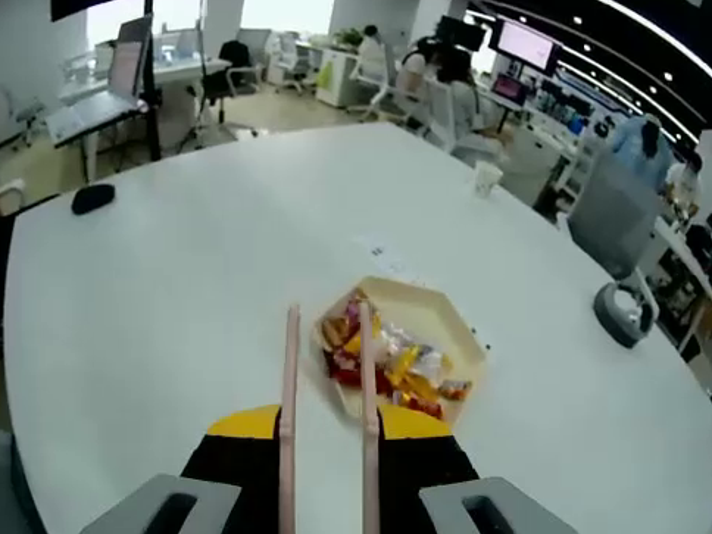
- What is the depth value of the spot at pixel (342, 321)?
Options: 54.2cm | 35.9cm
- 35.9cm
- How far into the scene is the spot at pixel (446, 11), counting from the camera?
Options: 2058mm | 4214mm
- 4214mm
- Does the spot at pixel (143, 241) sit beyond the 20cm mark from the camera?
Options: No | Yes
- Yes
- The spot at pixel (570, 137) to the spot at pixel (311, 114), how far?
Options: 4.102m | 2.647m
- 4.102m
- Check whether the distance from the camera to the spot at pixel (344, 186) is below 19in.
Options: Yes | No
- No
